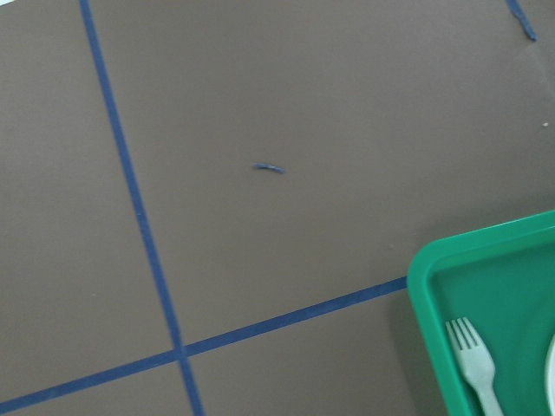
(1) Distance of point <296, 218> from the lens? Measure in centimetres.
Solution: roughly 35.6 cm
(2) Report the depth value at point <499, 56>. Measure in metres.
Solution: roughly 0.377 m
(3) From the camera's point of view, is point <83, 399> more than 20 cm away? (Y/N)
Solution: Y
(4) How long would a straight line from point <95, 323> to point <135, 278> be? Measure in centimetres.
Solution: roughly 5.0 cm
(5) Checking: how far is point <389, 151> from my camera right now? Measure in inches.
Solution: roughly 14.3 in
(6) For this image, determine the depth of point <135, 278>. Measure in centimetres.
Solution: roughly 35.3 cm
